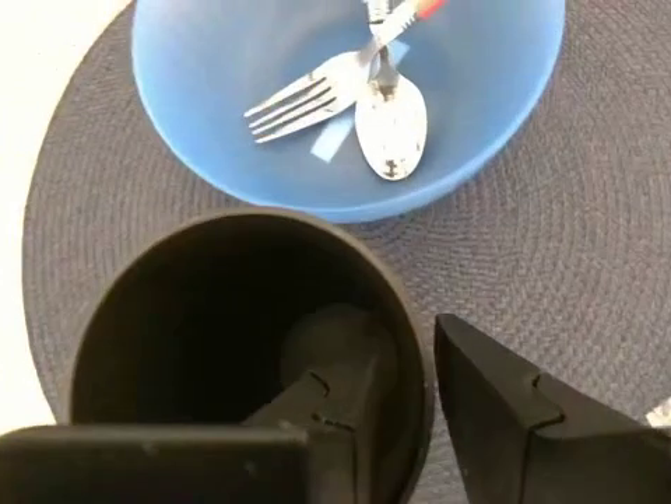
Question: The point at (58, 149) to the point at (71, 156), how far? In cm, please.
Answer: My estimate is 1.0 centimetres.

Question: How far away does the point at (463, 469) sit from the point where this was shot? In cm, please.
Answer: Looks like 8.5 centimetres.

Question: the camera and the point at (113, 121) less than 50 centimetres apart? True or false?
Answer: True

